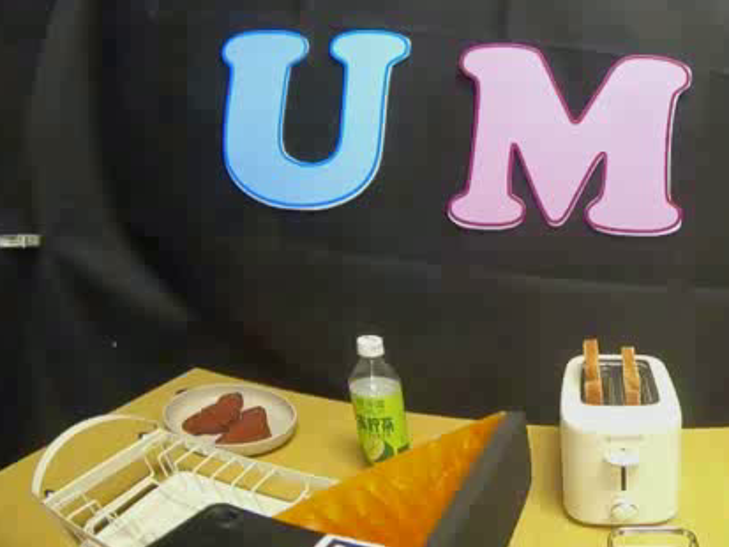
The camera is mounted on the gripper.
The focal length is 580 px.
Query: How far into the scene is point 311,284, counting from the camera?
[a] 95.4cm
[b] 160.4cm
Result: [a] 95.4cm
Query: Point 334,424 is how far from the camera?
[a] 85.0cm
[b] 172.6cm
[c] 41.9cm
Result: [a] 85.0cm
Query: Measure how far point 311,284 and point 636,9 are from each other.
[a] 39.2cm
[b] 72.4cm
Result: [b] 72.4cm
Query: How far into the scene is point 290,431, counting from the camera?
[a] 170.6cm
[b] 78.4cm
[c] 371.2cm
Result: [b] 78.4cm
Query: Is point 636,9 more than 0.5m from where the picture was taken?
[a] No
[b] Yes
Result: [b] Yes
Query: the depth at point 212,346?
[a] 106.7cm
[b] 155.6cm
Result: [a] 106.7cm
